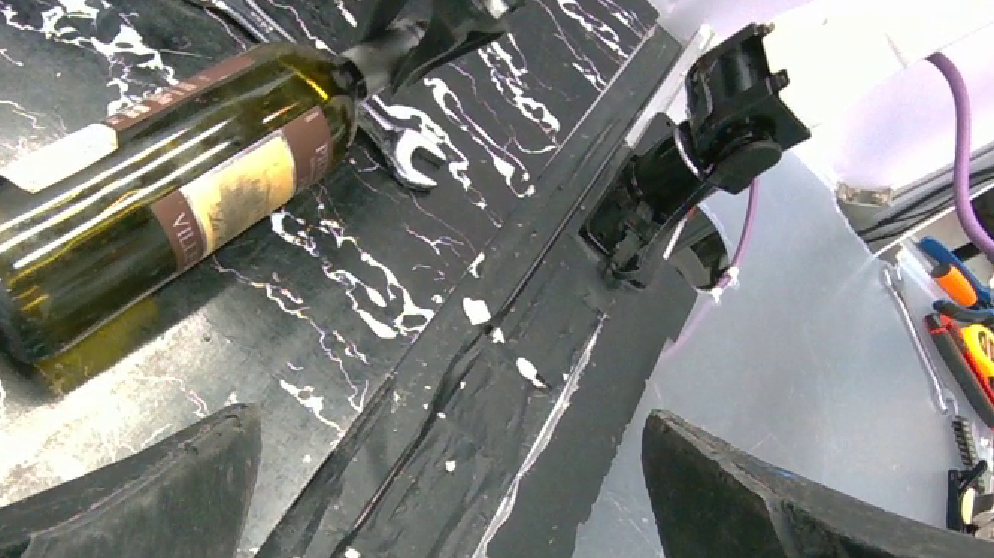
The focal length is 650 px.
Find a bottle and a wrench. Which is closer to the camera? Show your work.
Bottle: pixel (58, 239), depth ~ 24.8 cm
Wrench: pixel (397, 145), depth ~ 43.6 cm
Comparison: 24.8 < 43.6
Closer to the camera: bottle
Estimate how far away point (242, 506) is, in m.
0.14
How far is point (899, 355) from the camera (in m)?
0.68
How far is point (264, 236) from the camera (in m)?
0.37
